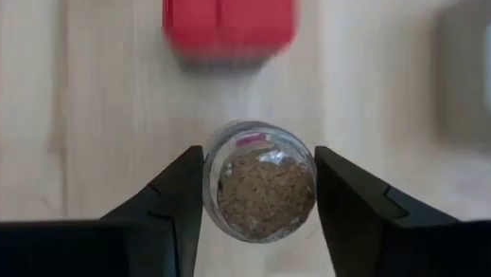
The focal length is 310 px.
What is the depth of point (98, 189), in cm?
21.5
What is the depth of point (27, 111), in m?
0.213
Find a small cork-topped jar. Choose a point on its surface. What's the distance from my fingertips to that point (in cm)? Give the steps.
Where the fingertips would meet: at (259, 159), depth ~ 10.9 cm
Small cork-topped jar: at (259, 166), depth ~ 9.1 cm
Ahead = object depth - fingertip depth = 9.1 - 10.9 = -1.8 cm
Right of the fingertips ~ -0.2 cm
Down from the fingertips ~ -0.1 cm
Straight-line distance = sqrt(ahead**2 + right**2 + down**2) = sqrt((-1.8)**2 + (-0.2)**2 + (-0.1)**2) = 1.8 cm
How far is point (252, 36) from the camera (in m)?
0.147
